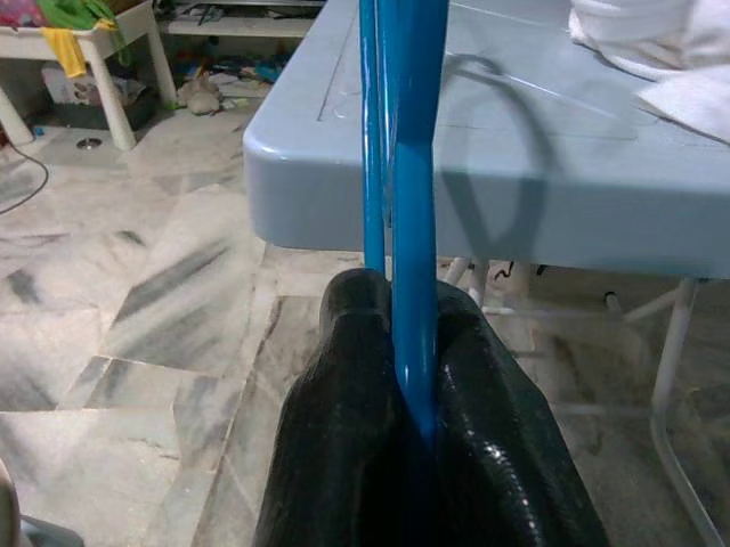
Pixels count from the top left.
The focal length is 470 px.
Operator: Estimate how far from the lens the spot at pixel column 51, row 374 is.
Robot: About 96.3 centimeters
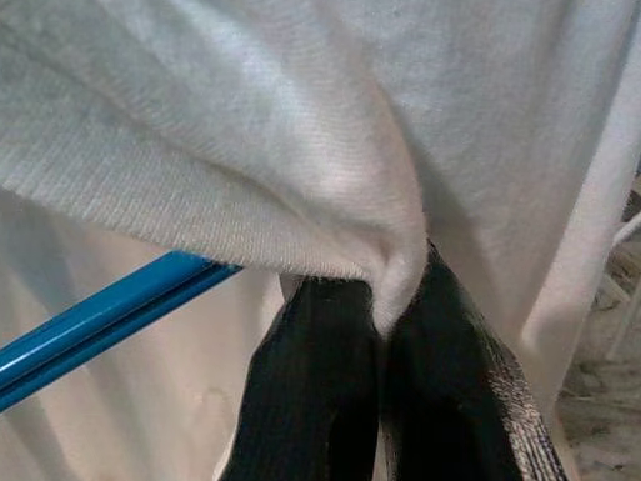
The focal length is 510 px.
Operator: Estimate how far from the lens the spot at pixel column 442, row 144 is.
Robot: About 8.2 centimeters
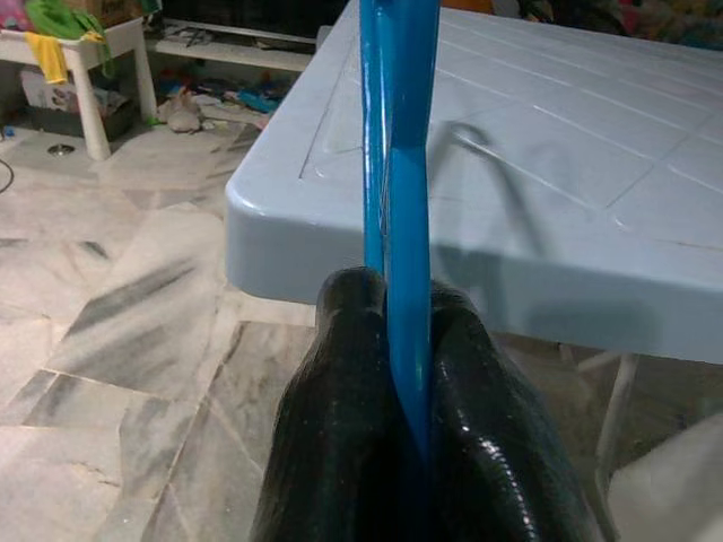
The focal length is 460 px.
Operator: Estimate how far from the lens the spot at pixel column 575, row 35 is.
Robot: About 79.3 centimeters
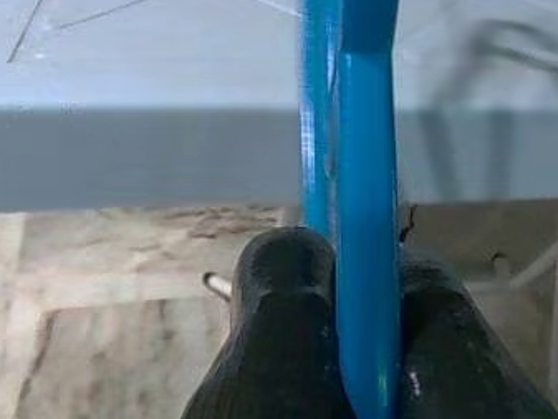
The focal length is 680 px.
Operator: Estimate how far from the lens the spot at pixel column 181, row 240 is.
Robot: About 126.4 centimeters
